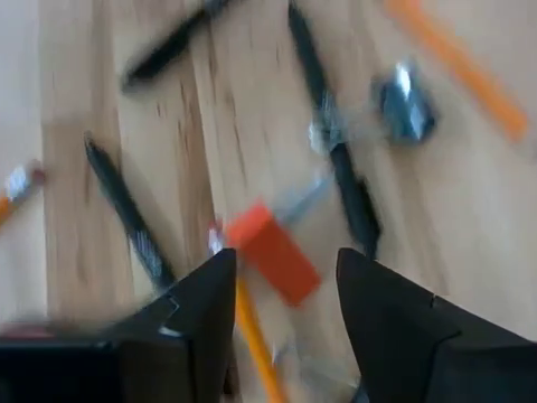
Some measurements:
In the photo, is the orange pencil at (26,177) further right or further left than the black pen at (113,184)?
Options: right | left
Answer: left
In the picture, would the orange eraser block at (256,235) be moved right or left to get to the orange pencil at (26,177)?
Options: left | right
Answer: left
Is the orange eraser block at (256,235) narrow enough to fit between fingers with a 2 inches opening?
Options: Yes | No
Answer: Yes
